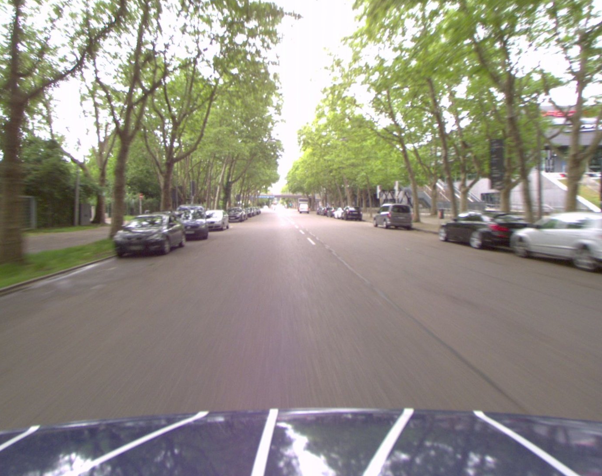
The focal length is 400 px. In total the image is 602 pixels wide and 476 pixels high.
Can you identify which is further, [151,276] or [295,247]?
[295,247]

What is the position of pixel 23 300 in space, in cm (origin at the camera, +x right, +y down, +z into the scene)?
(-543, 122, 750)

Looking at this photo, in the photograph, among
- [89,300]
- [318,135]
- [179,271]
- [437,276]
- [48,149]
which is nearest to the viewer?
[89,300]

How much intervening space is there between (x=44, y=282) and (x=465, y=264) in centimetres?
1067

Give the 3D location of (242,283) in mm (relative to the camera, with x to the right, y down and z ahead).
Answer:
(-1324, 975, 8743)

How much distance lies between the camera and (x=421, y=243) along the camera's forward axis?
17.0 metres

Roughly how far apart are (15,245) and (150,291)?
483 centimetres

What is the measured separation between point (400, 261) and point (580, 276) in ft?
13.2

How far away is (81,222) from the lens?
2817 centimetres

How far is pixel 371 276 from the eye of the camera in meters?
9.04

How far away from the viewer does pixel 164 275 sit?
391 inches

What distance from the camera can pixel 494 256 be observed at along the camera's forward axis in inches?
524

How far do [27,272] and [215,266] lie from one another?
16.2ft

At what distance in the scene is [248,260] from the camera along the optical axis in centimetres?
1240

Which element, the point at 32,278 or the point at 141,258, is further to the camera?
the point at 141,258

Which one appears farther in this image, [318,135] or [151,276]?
[318,135]

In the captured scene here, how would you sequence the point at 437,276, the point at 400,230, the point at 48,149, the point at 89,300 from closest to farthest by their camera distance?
the point at 89,300
the point at 437,276
the point at 400,230
the point at 48,149

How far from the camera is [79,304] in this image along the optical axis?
7176mm

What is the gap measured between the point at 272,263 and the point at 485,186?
7037 centimetres

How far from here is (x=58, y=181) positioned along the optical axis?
88.7ft

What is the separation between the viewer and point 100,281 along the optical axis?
939 centimetres

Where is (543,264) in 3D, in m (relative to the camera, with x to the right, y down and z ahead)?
(6.62, 0.70, 11.55)

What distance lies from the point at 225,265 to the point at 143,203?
100ft
